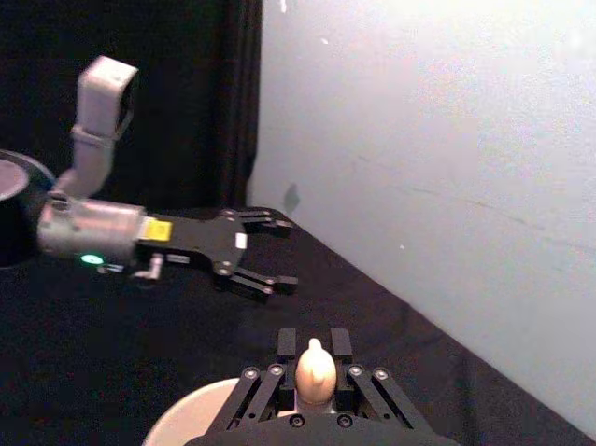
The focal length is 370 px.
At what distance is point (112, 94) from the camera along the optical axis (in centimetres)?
23.1

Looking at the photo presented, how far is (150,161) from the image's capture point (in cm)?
90.3

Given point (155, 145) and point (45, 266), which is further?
point (155, 145)

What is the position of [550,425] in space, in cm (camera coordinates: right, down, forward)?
(24.8, 19.9, 36.0)

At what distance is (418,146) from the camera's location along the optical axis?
1.711ft

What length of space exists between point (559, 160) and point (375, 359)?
0.287m

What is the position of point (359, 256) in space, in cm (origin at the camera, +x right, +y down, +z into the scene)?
(10.8, 5.9, 65.2)

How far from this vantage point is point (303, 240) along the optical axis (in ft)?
2.420

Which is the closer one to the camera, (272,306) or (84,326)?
(84,326)

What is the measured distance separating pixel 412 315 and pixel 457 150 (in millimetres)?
233

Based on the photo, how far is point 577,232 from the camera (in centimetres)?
36.2

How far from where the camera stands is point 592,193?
350mm

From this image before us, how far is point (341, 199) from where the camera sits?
68.3cm

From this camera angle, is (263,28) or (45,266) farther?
(263,28)

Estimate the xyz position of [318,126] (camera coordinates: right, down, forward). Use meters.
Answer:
(0.040, -0.192, 0.730)

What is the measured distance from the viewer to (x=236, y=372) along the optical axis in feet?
1.234

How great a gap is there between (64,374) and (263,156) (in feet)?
2.272

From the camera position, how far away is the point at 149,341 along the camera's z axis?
0.399 metres

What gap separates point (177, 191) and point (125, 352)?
64.1cm

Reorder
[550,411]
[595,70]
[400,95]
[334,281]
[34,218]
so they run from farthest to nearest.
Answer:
[334,281], [400,95], [550,411], [595,70], [34,218]

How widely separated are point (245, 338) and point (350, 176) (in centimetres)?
35.1

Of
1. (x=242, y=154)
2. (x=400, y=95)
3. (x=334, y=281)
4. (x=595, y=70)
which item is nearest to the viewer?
(x=595, y=70)

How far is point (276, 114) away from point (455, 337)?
0.615 meters
